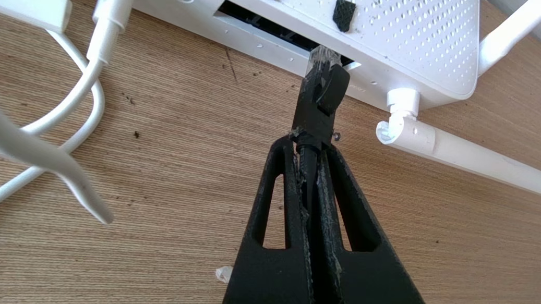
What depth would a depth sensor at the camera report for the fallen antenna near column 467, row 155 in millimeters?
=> 167
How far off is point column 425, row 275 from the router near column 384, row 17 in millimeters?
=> 136
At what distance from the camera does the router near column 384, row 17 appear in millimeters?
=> 132
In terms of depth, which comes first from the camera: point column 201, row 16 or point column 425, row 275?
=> point column 201, row 16
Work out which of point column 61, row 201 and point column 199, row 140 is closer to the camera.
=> point column 61, row 201
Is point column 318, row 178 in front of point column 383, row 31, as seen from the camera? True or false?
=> true
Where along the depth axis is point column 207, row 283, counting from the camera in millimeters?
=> 121
